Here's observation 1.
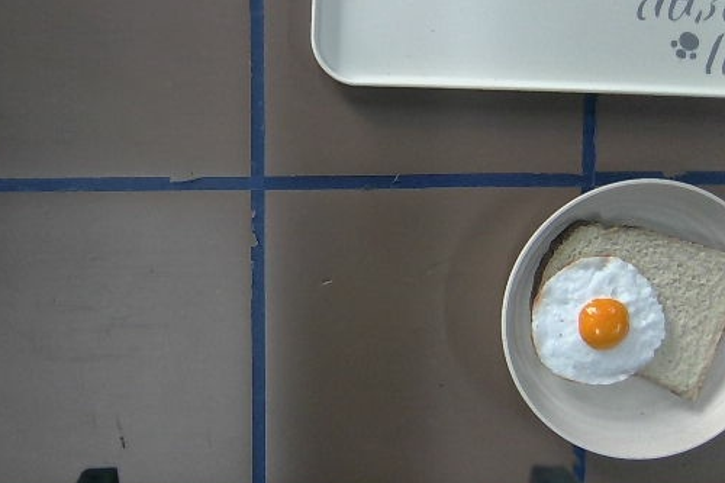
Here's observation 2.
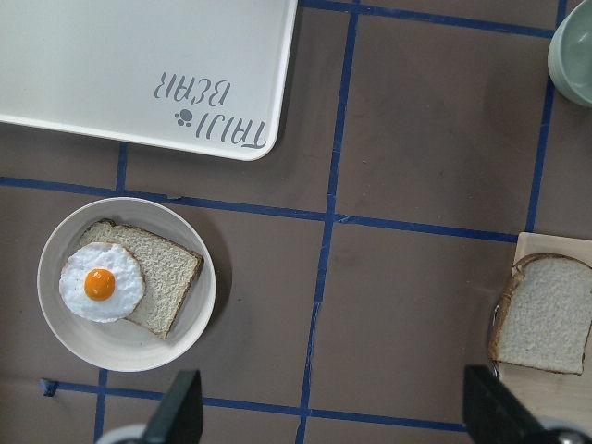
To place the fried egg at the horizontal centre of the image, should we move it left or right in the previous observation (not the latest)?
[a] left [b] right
a

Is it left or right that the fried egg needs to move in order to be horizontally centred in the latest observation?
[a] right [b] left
a

